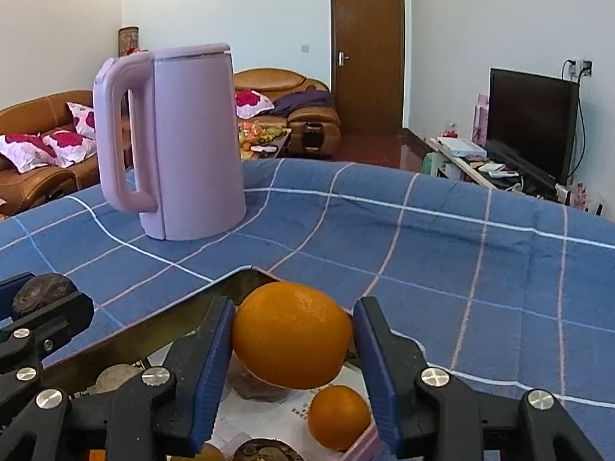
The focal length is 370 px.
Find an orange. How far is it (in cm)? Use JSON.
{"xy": [292, 332], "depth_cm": 10.4}
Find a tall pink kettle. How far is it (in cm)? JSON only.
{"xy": [189, 175], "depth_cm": 38.3}
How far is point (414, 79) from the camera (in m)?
3.881
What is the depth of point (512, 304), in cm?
27.2
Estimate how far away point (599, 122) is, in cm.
108.7
